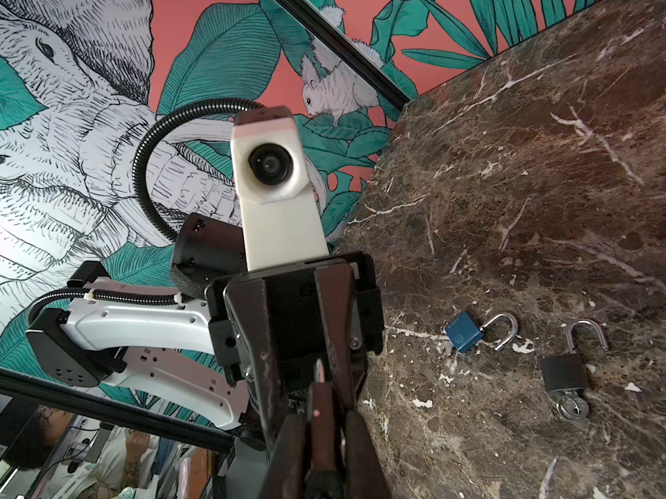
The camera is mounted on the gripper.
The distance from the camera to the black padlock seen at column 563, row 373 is 27 cm.
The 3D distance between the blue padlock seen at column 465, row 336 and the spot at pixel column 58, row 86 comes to 85 cm.
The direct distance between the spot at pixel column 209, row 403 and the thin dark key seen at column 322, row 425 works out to 42 cm.
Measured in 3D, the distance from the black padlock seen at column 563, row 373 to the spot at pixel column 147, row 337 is 39 cm.
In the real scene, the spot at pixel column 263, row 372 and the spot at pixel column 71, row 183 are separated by 76 cm, point to point.
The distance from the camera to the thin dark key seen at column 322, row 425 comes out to 8 cm.
